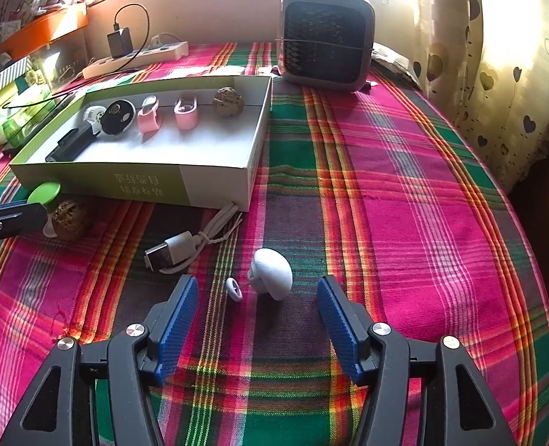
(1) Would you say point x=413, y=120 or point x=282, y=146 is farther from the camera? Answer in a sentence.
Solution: Of point x=413, y=120 and point x=282, y=146, the one sitting further away is point x=413, y=120.
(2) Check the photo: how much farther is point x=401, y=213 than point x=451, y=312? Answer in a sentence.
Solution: Along the optical axis, point x=401, y=213 is offset behind point x=451, y=312 by 4.8 cm.
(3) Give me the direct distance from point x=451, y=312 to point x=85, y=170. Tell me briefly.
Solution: Straight-line distance, point x=451, y=312 to point x=85, y=170: 25.3 cm.
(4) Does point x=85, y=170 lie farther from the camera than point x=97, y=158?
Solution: No.
